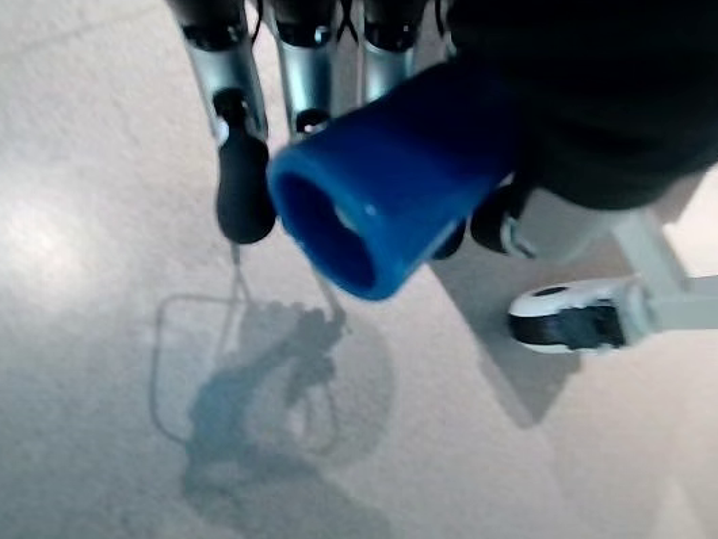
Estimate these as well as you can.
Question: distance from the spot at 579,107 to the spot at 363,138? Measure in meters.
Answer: 0.038 metres

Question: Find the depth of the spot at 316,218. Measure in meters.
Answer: 0.109 metres

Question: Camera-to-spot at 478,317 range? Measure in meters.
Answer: 0.498 metres

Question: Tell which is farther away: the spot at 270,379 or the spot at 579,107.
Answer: the spot at 270,379

